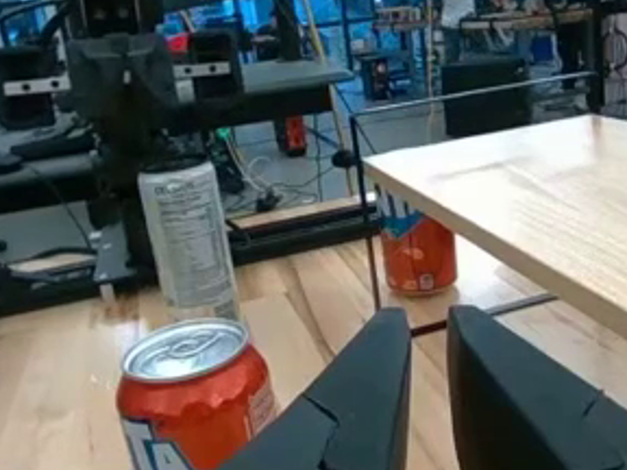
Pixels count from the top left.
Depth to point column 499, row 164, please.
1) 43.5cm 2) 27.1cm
1

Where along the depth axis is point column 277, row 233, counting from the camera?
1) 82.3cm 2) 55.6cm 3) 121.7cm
1

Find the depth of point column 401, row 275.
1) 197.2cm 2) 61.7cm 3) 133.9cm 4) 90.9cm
2

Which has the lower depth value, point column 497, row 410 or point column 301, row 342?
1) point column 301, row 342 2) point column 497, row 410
2

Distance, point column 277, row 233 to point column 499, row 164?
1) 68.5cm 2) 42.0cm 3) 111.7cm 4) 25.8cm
2

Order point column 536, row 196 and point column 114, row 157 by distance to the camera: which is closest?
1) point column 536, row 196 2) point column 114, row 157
1

